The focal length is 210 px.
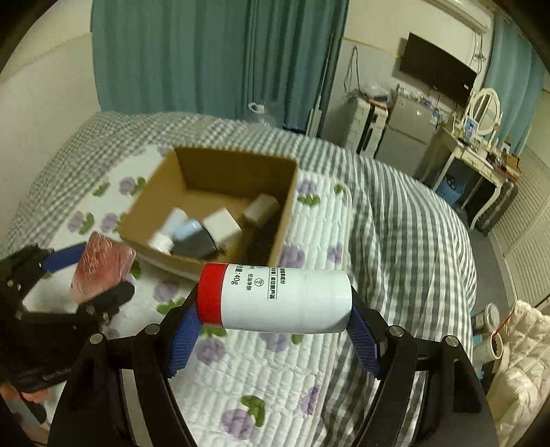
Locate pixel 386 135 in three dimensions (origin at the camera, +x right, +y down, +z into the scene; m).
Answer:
(0.901, -0.773, 1.422)

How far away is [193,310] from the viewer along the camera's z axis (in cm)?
8.8

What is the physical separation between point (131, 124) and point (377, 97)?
63.99 inches

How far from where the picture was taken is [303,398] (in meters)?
0.208

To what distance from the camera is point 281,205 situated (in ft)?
1.269

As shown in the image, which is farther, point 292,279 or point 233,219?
point 233,219

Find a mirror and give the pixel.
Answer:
[487,113]

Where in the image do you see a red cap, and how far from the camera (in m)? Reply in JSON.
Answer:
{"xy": [212, 295], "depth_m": 0.093}

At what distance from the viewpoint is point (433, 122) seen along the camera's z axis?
1.180 metres

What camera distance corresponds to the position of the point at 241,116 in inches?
83.79

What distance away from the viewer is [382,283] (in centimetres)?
26.8

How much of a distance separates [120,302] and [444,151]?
2188 millimetres

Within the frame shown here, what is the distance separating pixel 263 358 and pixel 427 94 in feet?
7.336

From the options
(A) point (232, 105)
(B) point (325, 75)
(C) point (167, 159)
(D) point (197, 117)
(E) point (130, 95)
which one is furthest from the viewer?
(A) point (232, 105)

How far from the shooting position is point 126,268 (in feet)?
0.426

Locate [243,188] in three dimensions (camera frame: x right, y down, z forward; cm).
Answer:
(-5.8, -7.8, 38.7)

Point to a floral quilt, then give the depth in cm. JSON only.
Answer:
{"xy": [261, 361], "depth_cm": 24.6}

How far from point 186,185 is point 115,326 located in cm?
30.1

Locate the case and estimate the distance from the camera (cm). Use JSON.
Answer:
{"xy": [101, 270], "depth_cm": 11.3}

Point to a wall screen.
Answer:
(436, 72)

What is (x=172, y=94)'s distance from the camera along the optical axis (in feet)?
3.579

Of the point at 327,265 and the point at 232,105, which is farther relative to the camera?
the point at 232,105

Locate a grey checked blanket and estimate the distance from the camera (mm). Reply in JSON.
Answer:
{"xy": [405, 220], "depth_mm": 320}
